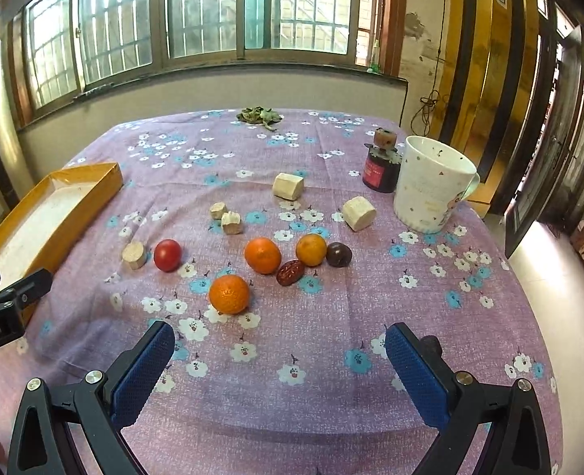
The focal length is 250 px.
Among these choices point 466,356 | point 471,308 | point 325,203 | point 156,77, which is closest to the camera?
point 466,356

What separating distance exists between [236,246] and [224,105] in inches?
48.08

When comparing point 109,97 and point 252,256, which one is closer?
point 252,256

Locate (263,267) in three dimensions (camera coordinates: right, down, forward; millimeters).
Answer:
(-26, 28, 229)

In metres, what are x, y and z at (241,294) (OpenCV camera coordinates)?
(-0.041, 0.046, 0.198)

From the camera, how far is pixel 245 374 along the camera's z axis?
0.169 meters

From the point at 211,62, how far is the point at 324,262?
1393 mm

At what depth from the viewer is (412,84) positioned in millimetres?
1120

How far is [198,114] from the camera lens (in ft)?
2.087

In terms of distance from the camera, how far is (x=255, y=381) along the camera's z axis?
0.544ft

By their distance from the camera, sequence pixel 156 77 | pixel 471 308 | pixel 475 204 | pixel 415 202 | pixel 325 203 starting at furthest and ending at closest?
pixel 475 204
pixel 156 77
pixel 325 203
pixel 415 202
pixel 471 308

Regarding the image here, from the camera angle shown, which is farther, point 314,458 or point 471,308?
point 471,308

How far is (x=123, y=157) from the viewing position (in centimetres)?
44.9

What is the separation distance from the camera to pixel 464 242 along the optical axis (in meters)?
0.293

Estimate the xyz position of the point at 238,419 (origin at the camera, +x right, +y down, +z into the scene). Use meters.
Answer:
(-0.036, 0.127, 0.140)

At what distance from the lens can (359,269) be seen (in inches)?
10.02

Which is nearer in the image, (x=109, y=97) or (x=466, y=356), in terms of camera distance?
(x=466, y=356)

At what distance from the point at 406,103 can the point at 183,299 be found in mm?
1513

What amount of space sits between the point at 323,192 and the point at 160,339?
304 millimetres

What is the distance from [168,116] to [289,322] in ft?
2.372

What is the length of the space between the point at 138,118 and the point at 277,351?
1550 millimetres

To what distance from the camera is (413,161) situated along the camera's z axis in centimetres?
26.1

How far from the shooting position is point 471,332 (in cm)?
19.6
